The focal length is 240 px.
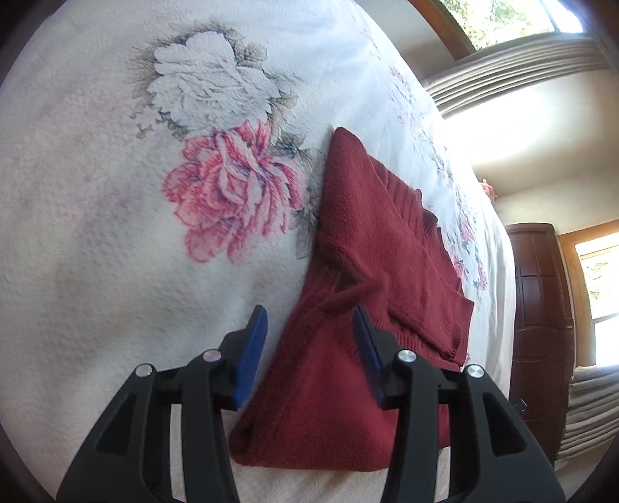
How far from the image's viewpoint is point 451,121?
127.4 centimetres

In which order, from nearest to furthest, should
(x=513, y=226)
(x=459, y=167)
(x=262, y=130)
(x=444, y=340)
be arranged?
1. (x=262, y=130)
2. (x=444, y=340)
3. (x=459, y=167)
4. (x=513, y=226)

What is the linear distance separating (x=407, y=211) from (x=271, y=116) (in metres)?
0.263

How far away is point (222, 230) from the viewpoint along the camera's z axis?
14.2 cm

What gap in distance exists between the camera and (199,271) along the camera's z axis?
12.6 cm

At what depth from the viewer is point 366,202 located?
0.825ft

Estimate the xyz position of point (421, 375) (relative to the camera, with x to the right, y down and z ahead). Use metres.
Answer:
(0.036, 0.039, 0.064)

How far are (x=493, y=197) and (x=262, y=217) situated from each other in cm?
208.1

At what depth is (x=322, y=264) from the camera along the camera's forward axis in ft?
0.653

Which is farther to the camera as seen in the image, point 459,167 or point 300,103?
point 459,167

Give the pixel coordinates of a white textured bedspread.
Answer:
[97,232]

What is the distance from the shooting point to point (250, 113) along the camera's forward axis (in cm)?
17.5

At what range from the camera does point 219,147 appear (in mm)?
149

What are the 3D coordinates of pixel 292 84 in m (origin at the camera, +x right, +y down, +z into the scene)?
(-0.023, -0.203, 0.231)

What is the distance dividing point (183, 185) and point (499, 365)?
106.3cm

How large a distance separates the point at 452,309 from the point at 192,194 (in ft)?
1.594

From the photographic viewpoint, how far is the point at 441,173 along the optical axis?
2.099 ft

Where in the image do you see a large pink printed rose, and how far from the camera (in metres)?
(232, 194), 0.153 metres

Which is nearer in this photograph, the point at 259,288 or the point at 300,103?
the point at 259,288
